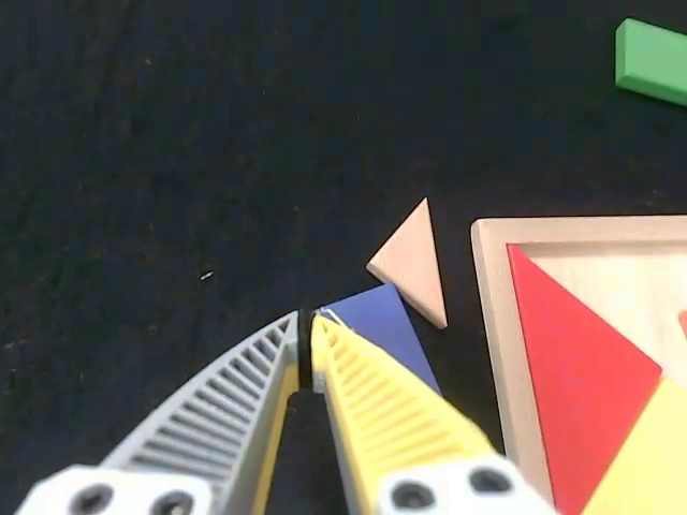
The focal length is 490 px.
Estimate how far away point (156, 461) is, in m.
0.08
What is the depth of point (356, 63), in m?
0.21
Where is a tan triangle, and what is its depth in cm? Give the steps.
Pixel: (406, 263)
Edges: (372, 273), (437, 262)
Span in pixels = sqrt((437 - 372)^2 + (273 - 262)^2) = 66 px
True span: about 2.4 cm
Distance = focal length * true span / span in pixels = 490 * 2.4 / 66 = 17.8 cm
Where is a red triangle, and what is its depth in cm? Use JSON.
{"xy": [595, 381], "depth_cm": 17.0}
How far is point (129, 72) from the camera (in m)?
0.19
